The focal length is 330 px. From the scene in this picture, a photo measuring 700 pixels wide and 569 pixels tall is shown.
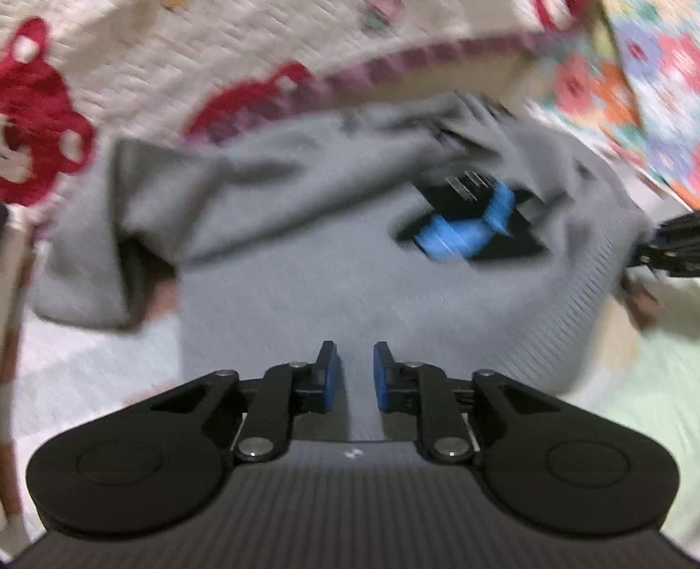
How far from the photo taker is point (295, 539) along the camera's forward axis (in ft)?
0.135

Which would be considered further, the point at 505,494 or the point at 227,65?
the point at 227,65

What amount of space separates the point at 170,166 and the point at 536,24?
677 millimetres

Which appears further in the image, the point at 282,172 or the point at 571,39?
the point at 571,39

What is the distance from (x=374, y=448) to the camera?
0.064 m

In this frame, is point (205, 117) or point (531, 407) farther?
point (205, 117)

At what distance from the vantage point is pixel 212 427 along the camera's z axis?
2.77 inches

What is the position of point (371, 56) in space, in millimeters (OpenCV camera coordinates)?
(30, -332, 409)

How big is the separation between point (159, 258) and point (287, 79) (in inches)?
11.60

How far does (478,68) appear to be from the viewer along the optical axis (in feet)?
1.645

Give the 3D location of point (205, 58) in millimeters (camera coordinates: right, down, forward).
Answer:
(-181, -277, 318)

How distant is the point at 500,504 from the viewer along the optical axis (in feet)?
0.150

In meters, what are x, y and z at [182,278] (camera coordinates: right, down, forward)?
(-0.131, -0.004, 0.240)

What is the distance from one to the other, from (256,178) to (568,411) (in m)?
0.291

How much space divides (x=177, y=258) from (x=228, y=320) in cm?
9.5

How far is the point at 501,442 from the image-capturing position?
0.061 metres

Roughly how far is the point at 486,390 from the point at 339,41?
47.2cm

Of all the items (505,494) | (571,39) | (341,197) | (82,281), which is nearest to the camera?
(505,494)

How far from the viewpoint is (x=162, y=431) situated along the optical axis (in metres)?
0.062

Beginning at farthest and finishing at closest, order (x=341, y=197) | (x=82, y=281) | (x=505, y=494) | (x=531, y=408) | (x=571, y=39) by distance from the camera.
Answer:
1. (x=571, y=39)
2. (x=341, y=197)
3. (x=82, y=281)
4. (x=531, y=408)
5. (x=505, y=494)

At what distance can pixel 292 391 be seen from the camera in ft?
0.293

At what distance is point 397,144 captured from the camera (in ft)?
0.999
